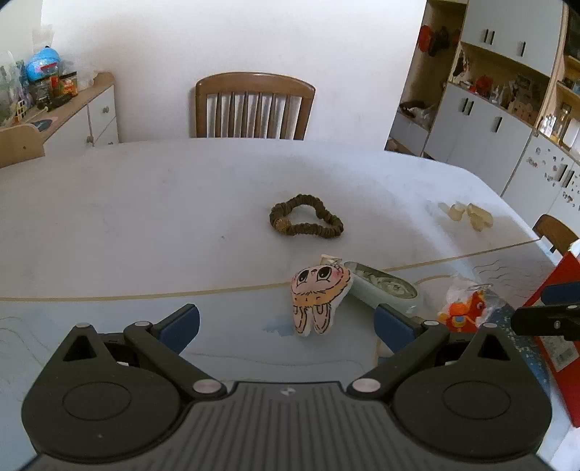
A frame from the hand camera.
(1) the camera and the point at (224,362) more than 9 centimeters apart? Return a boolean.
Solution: true
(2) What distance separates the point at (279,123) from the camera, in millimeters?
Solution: roughly 1066 millimeters
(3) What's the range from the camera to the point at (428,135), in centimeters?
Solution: roughly 233.2 centimeters
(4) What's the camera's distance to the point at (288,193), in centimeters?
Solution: roughly 34.0 centimeters
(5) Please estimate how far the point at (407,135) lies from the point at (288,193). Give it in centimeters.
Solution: roughly 285.1 centimeters
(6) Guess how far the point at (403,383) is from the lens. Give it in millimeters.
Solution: roughly 56 millimeters
